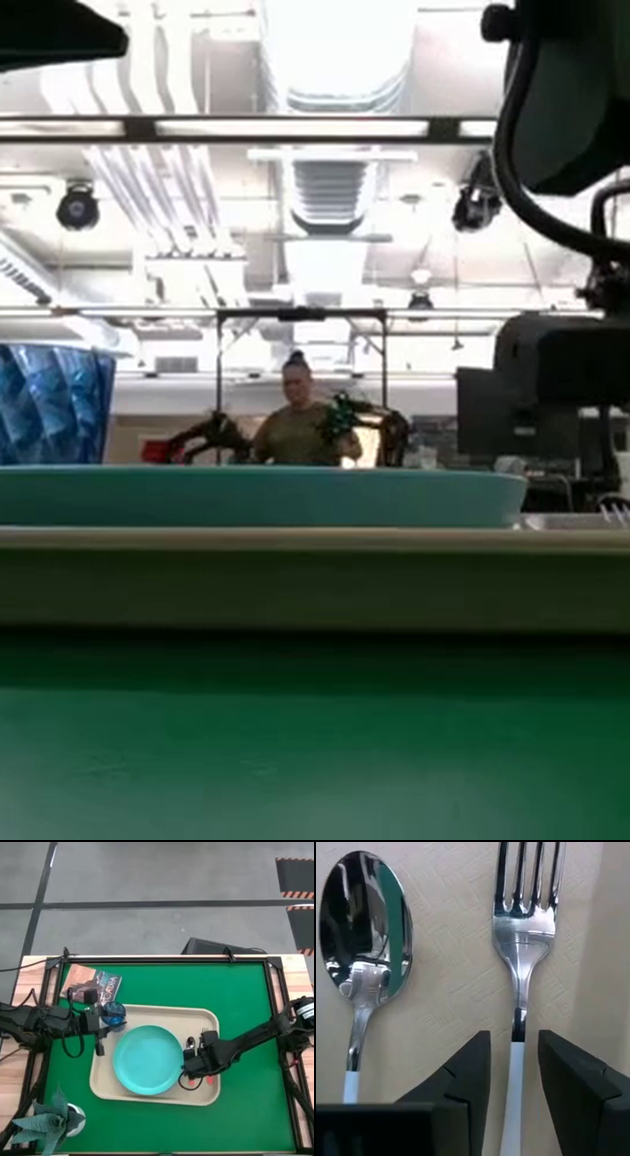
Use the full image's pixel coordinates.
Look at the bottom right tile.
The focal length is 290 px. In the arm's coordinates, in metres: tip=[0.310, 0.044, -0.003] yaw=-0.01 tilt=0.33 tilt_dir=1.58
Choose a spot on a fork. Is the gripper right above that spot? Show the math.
Fork: pixel (525, 912)
Where the gripper would land: (520, 1044)
Error right in the image ~ 0.001 m
Error up in the image ~ 0.052 m
Image right, in the arm's axes = (cos(yaw), sin(yaw)) = (cos(-0.01), sin(-0.01)) = (1.000, -0.010)
Image up, in the arm's axes = (-sin(yaw), cos(yaw)) = (0.010, 1.000)
Move = error right * image right + error up * image up = 0.001 * (1.000, -0.010) + 0.052 * (0.010, 1.000) = (0.002, 0.052) m
Goal = tip + move = (0.310, 0.044) + (0.002, 0.052) = (0.312, 0.096) m
Length of the move = sqrt(0.002**2 + 0.052**2) = 0.052 m
Lined up (within 0.02 m)? 0.052 >= 0.02, so no
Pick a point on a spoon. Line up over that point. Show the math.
Spoon: pixel (364, 933)
Where the gripper would land: (520, 1044)
Error right in the image ~ -0.058 m
Error up in the image ~ 0.042 m
Image right, in the arm's axes = (cos(yaw), sin(yaw)) = (cos(-0.01), sin(-0.01)) = (1.000, -0.010)
Image up, in the arm's axes = (-sin(yaw), cos(yaw)) = (0.010, 1.000)
Move = error right * image right + error up * image up = -0.058 * (1.000, -0.010) + 0.042 * (0.010, 1.000) = (-0.058, 0.043) m
Goal = tip + move = (0.310, 0.044) + (-0.058, 0.043) = (0.252, 0.087) m
Length of the move = sqrt((-0.058)**2 + 0.043**2) = 0.072 m
Already lined up (within 0.02 m)? 0.072 >= 0.02, so no
